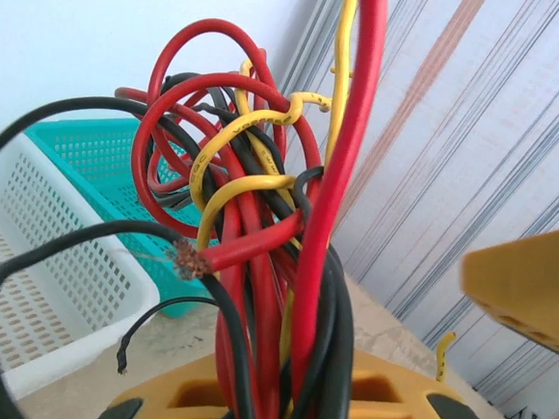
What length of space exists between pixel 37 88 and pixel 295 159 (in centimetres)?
52.7

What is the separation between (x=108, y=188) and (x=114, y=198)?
31 mm

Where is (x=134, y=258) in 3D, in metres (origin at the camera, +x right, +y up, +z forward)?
(-0.150, -0.051, 0.386)

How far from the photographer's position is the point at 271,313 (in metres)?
0.072

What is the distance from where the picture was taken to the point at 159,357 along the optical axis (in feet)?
1.381

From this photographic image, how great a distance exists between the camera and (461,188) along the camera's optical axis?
0.667m

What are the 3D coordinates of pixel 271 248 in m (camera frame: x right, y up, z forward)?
(-0.002, -0.008, 0.074)

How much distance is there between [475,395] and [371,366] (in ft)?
2.211

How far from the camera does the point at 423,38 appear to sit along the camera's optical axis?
0.678 meters

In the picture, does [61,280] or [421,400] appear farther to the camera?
[61,280]

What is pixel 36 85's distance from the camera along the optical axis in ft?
1.797

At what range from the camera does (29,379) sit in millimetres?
253

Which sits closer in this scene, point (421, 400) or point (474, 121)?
point (421, 400)

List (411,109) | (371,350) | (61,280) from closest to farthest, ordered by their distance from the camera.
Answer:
(61,280)
(371,350)
(411,109)

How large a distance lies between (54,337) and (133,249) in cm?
11.7

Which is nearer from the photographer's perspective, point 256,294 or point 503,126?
point 256,294

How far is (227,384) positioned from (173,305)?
41.4cm

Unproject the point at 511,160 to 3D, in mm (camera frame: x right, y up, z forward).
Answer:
(381, 81, 616)

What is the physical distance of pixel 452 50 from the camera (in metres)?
0.652

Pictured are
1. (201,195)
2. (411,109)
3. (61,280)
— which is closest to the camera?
(201,195)

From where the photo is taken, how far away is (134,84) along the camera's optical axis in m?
0.654

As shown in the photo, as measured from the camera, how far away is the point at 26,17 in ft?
1.607

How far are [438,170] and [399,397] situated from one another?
69.0 cm
